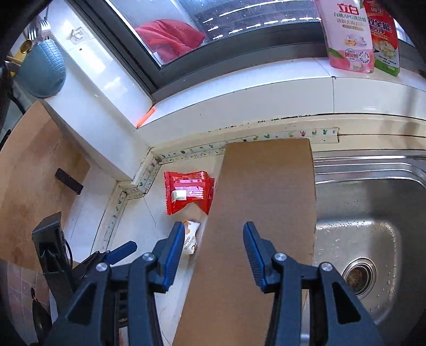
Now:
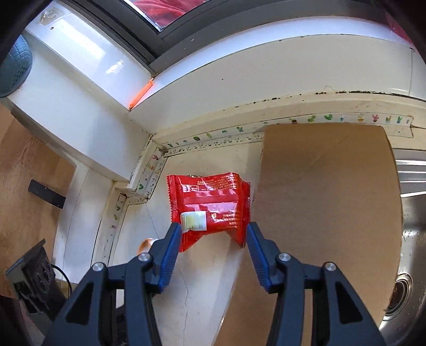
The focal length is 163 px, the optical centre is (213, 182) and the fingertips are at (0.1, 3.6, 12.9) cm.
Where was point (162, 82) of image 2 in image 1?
[161, 111]
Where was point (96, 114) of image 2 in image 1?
[112, 127]
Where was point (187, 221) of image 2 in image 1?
[175, 195]
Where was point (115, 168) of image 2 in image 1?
[123, 168]
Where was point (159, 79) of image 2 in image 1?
[159, 107]
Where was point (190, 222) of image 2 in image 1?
[176, 195]
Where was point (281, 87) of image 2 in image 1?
[235, 119]
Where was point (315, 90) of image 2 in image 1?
[257, 120]
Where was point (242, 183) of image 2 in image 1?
[209, 178]
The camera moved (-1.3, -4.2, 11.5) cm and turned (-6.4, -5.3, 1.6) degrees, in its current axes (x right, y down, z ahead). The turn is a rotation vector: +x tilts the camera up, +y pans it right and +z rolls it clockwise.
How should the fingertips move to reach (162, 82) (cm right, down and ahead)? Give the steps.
Match in image 1: (161, 111)
Lens distortion: too large to triangulate
Depth by eye ≈ 21.1 cm
Right of the camera ≈ -8.1 cm
Down from the camera ≈ -15.8 cm
Offset = (right, down, depth) - fingertips = (-8.1, -15.8, 21.1) - (0.1, 3.6, 12.9) = (-8.2, -19.4, 8.2) cm
Would the fingertips close on that exact spot? no
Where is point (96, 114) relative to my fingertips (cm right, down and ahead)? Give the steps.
Match in image 1: (112, 127)
Lens distortion: too large to triangulate
Depth by eye ≈ 20.4 cm
Right of the camera ≈ -19.7 cm
Down from the camera ≈ -11.5 cm
Offset = (right, down, depth) - fingertips = (-19.7, -11.5, 20.4) - (0.1, 3.6, 12.9) = (-19.8, -15.1, 7.5) cm
Would the fingertips close on that exact spot? no
